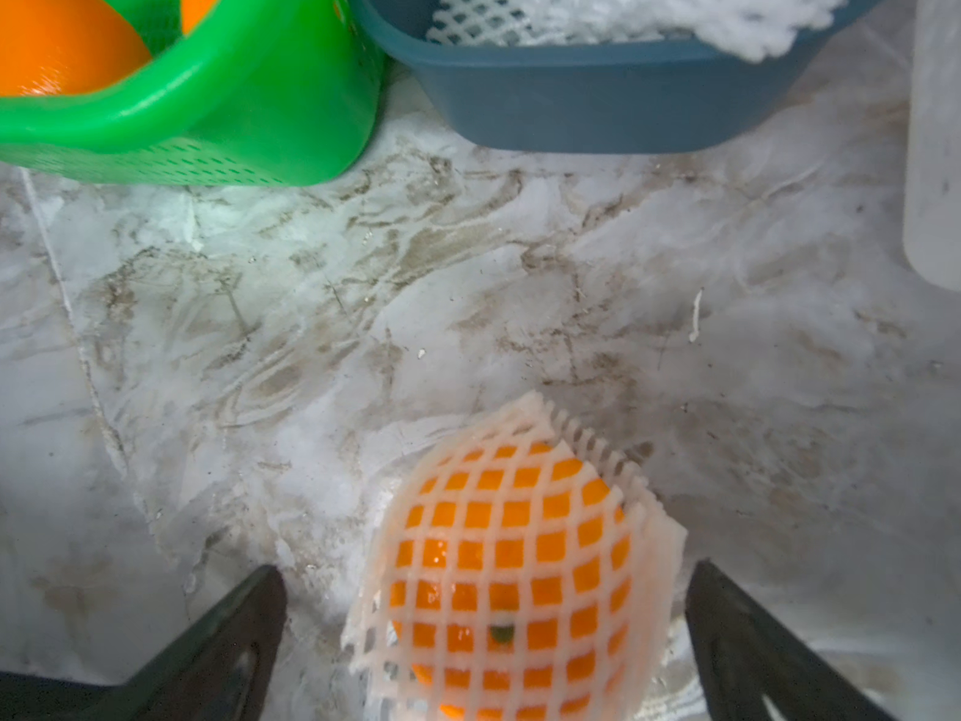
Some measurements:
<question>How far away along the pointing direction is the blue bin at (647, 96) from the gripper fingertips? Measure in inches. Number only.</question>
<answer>3.3</answer>
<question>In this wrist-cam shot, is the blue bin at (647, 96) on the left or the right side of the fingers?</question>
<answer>right</answer>
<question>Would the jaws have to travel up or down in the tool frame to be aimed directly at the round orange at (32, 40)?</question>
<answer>up</answer>
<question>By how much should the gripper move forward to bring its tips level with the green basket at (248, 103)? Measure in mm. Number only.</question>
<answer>88</answer>
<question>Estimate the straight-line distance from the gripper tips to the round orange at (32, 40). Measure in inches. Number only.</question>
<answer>10.7</answer>
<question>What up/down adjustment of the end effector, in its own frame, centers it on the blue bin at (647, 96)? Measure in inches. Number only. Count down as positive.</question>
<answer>-3.8</answer>
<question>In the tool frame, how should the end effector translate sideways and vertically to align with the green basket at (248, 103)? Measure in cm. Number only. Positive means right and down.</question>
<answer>(-7.8, -9.6)</answer>
